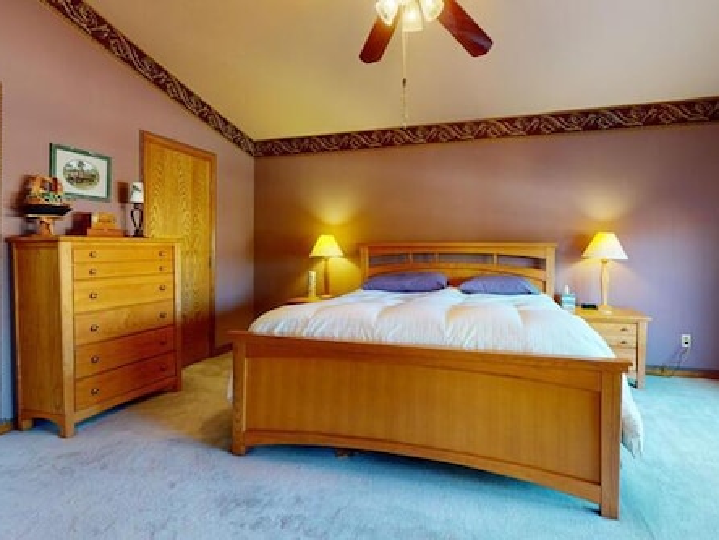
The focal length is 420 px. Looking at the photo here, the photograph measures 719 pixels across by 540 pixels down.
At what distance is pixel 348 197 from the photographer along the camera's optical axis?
4.87m

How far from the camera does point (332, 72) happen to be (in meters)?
3.76

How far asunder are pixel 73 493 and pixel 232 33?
328 cm

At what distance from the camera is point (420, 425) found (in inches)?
83.5

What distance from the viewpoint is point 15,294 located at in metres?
2.99

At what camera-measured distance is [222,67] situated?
3.93 meters

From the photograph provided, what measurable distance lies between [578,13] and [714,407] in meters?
3.04

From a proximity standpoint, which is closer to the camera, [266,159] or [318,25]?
[318,25]

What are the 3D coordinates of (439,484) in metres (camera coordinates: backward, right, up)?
(-2.09, 0.42, -1.09)

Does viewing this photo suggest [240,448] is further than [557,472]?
Yes

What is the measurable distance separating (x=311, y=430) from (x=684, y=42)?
147 inches

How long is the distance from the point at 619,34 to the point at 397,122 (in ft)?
6.94

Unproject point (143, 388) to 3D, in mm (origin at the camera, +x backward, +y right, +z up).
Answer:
(-3337, -1616, -898)

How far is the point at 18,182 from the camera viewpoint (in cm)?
305

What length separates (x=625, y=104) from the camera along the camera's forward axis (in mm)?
3604

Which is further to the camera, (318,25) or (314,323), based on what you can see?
(318,25)

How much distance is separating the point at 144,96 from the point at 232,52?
890mm

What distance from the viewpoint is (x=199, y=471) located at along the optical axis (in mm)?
2341

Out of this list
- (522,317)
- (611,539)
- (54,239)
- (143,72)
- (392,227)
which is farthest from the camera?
(392,227)

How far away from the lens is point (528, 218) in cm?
411

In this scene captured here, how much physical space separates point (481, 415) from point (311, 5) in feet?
9.75

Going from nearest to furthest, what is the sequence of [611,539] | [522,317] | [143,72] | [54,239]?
[611,539]
[522,317]
[54,239]
[143,72]

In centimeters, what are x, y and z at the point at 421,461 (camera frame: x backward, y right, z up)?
(-232, 36, -108)
